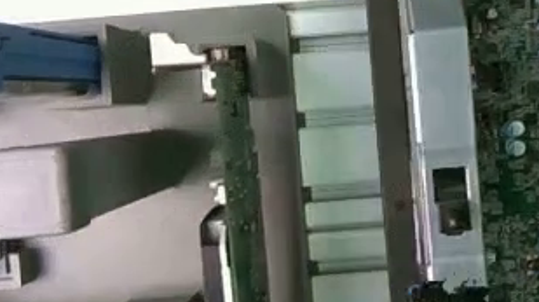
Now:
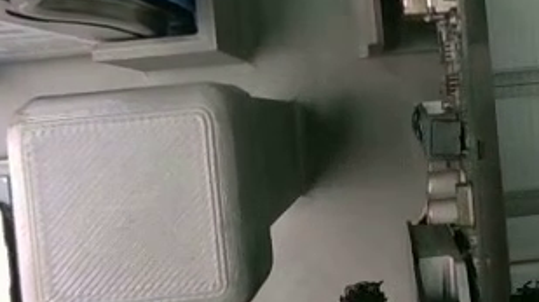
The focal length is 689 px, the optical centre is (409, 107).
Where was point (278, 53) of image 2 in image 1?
[162, 98]
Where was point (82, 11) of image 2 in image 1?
[29, 92]
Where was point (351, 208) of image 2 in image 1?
[206, 195]
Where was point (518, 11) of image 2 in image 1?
[315, 73]
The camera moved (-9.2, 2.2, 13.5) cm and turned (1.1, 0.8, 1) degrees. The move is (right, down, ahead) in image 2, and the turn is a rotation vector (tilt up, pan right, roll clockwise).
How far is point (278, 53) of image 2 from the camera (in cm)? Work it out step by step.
Match in image 1: (162, 98)
Lens distortion: small
Without the rotation = (162, 98) rotated by (-1.1, -0.8, -1) degrees = (151, 116)
Parallax in x = 151 - 278 = -127 px
Pixels from centre = 151 - 409 = -258 px
Depth = (focal length · move right - pixels from centre · move ahead) / parallax = (689 · (-9.2) - (-258) · 13.5) / (-127) = (-6338.8 - (-3483)) / (-127) = -2855.8 / (-127) = 22.5 cm
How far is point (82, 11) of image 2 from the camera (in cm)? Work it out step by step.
Match in image 1: (29, 92)
Lens distortion: small
Without the rotation = (29, 92) rotated by (-1.1, -0.8, -1) degrees = (16, 112)
Parallax in y = 112 - 11 = 101 px
Pixels from centre = 112 - 107 = 5 px
Depth = (focal length · move down - pixels from centre · move ahead) / parallax = (689 · 2.2 - 5 · 13.5) / 101 = (1515.8 - 67.5) / 101 = 1448.3 / 101 = 14.3 cm
